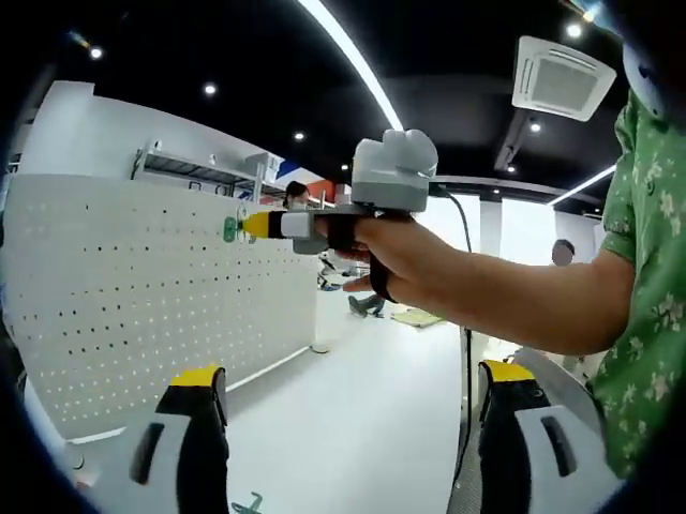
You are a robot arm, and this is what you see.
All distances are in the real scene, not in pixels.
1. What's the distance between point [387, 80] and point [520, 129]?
216 cm
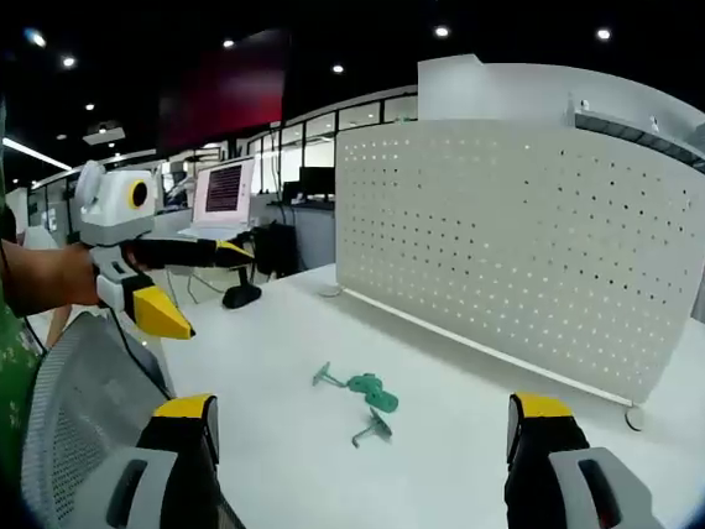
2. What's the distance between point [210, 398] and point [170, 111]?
108 cm
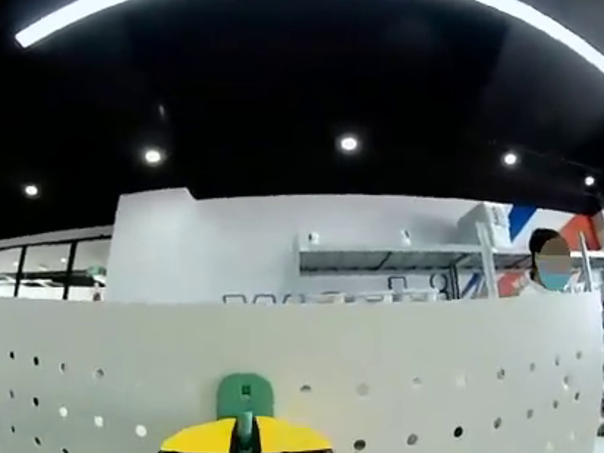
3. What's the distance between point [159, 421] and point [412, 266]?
267 cm
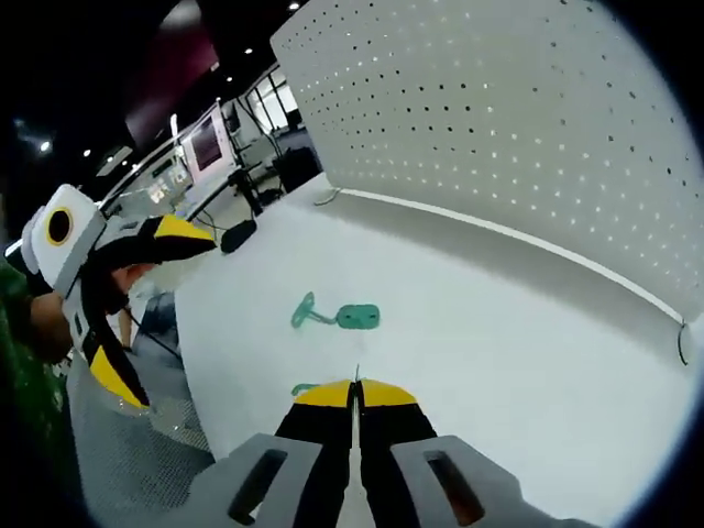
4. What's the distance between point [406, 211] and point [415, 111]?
16 cm
